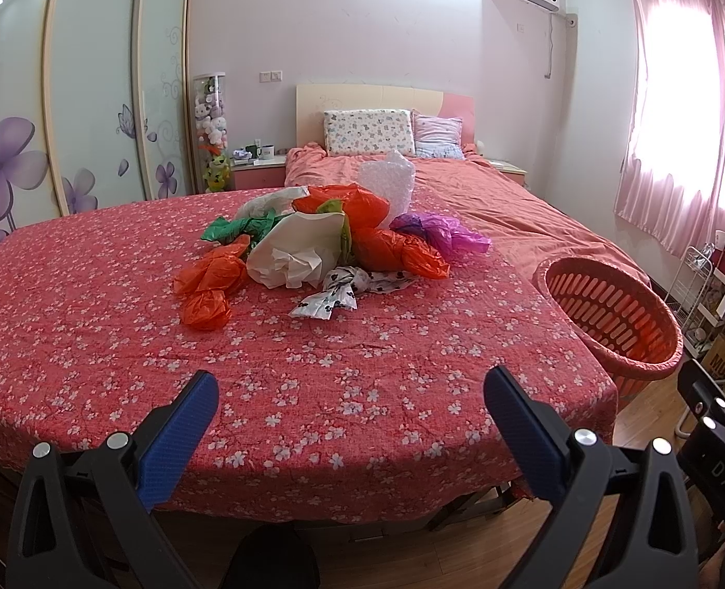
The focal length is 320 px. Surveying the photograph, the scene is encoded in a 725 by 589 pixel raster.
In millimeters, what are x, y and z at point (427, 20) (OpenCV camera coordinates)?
(561, -2221, 1861)

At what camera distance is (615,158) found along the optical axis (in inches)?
76.50

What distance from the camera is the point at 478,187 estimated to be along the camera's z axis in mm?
1690

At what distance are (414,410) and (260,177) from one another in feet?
7.184

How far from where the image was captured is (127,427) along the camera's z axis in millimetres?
172

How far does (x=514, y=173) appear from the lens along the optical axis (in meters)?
2.400

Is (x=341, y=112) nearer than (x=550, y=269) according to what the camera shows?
No

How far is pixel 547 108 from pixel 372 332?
3.411m

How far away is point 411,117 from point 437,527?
2.513 metres

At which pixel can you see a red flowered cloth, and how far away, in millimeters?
(95, 315), 263 millimeters

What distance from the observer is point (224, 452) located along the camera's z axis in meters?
0.175

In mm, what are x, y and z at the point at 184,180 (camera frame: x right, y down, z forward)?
(-1377, -875, 2094)

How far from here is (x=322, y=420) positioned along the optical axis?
206 millimetres

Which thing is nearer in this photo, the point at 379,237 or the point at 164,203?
the point at 379,237

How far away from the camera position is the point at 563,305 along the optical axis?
1.657 feet

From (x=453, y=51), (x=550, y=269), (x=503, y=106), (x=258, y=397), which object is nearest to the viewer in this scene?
(x=258, y=397)

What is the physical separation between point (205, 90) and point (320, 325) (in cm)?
241.2

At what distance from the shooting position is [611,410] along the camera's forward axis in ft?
0.760
